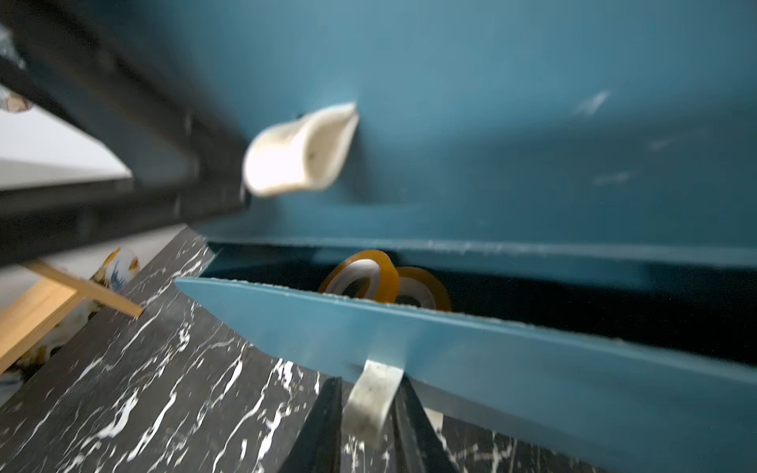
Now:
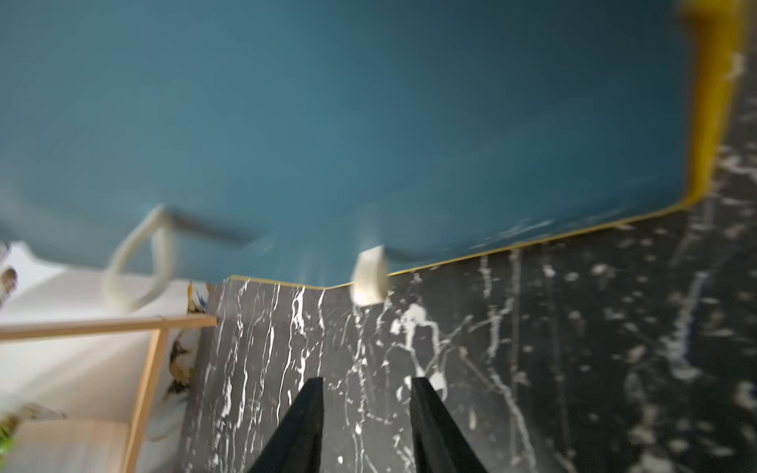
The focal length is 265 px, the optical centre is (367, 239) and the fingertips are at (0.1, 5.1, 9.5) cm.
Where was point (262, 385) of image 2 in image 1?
[199, 420]
